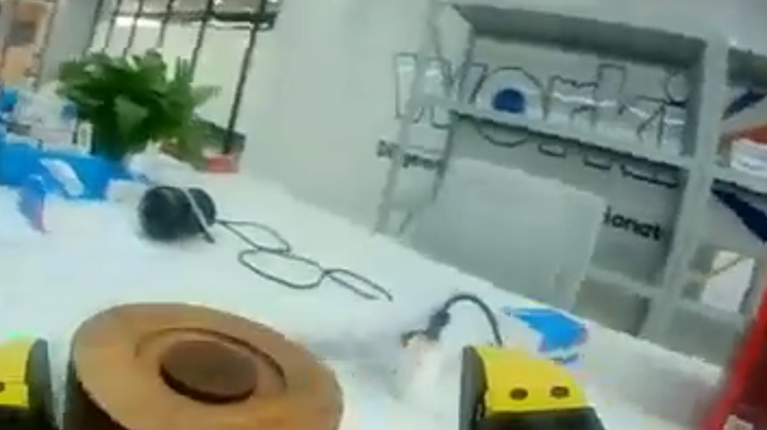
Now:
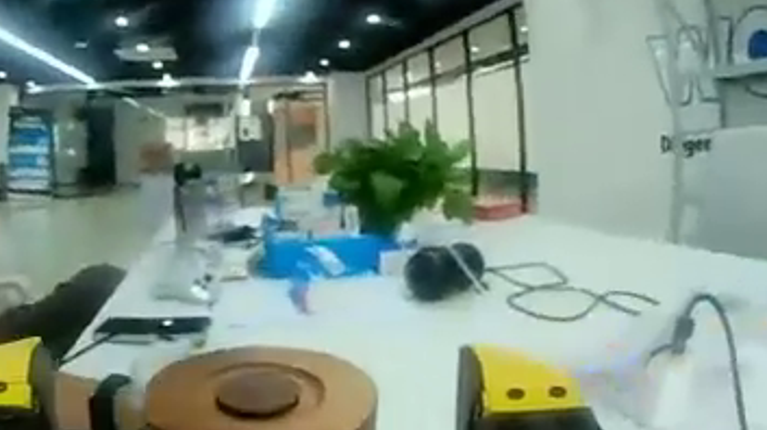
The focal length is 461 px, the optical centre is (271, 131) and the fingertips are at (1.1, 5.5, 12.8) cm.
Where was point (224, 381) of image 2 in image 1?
[168, 350]
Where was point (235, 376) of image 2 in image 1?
[177, 345]
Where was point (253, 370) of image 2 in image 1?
[192, 337]
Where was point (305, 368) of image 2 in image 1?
[249, 341]
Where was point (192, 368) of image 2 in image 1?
[120, 327]
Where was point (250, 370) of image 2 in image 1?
[190, 337]
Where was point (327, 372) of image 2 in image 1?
[273, 348]
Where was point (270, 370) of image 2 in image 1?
[213, 340]
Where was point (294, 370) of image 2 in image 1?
[239, 342]
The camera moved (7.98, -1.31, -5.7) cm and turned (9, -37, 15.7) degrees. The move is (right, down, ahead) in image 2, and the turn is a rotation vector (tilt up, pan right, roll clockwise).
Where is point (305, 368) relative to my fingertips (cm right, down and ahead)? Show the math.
In image 1: (249, 341)
Lens distortion: significant, but it mostly cancels in the depth
Corrected for the turn = (249, 341) rotated by (-9, 37, -15.7) degrees = (704, 460)
Parallax in x = 704 - 305 = 399 px
Pixels from centre = 704 - 271 = 433 px
Depth = (focal length * move right - pixels from centre * move ahead) / parallax = (461 * 7.98 - 433 * (-5.7)) / 399 = (3678.78 - (-2468.1)) / 399 = 6146.88 / 399 = 15.4 cm
Right of the camera ~ 1.3 cm
Down from the camera ~ 8.8 cm
Offset = (right, down, depth) - fingertips = (1.3, 8.8, 15.4) - (1.1, 5.5, 12.8) = (0.2, 3.3, 2.6) cm
Would closing now pinch that exact spot? no
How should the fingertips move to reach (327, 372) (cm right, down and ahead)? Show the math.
In image 1: (273, 348)
Lens distortion: significant, but it mostly cancels in the depth
Corrected for the turn = (273, 348) rotated by (-9, 37, -15.7) degrees = (754, 475)
Parallax in x = 754 - 327 = 427 px
Pixels from centre = 754 - 271 = 483 px
Depth = (focal length * move right - pixels from centre * move ahead) / parallax = (461 * 7.98 - 483 * (-5.7)) / 427 = (3678.78 - (-2753.1)) / 427 = 6431.88 / 427 = 15.1 cm
Right of the camera ~ 2.0 cm
Down from the camera ~ 8.8 cm
Offset = (right, down, depth) - fingertips = (2.0, 8.8, 15.1) - (1.1, 5.5, 12.8) = (0.9, 3.3, 2.3) cm
Would closing now pinch that exact spot? no
